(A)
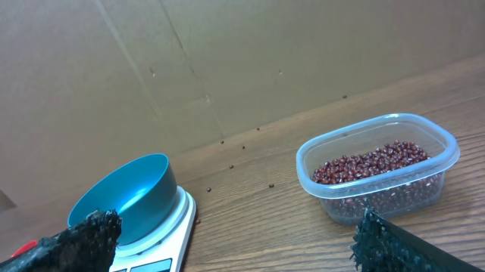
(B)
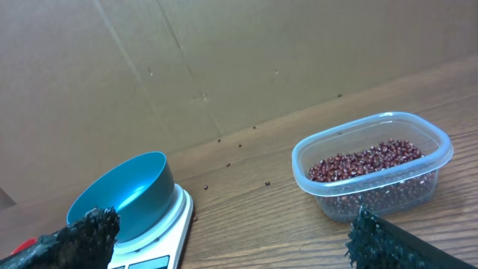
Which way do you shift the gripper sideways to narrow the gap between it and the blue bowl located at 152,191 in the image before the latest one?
left
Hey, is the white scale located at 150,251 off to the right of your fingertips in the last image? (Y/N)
N
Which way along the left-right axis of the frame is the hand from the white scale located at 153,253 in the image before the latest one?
right
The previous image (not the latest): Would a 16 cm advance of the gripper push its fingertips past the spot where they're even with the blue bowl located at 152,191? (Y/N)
N
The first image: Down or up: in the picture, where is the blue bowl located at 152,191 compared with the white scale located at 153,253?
up
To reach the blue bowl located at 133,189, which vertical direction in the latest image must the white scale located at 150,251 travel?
up
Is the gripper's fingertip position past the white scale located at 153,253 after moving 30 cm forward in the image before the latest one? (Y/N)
Y
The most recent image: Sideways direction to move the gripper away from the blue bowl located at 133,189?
right
